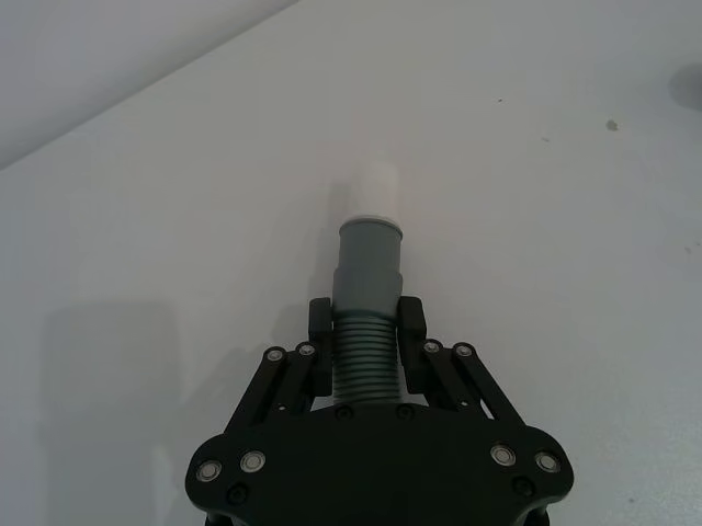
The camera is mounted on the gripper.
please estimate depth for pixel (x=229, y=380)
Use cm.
The camera is 18.8 cm from pixel (x=229, y=380).
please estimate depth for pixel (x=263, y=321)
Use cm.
The camera is 19.8 cm from pixel (x=263, y=321).
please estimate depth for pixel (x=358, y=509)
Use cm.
The camera is 9.3 cm from pixel (x=358, y=509).
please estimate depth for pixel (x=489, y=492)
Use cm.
The camera is 9.6 cm from pixel (x=489, y=492).
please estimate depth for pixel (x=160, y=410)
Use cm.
The camera is 18.5 cm from pixel (x=160, y=410).
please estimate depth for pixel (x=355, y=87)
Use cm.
The camera is 23.9 cm from pixel (x=355, y=87).
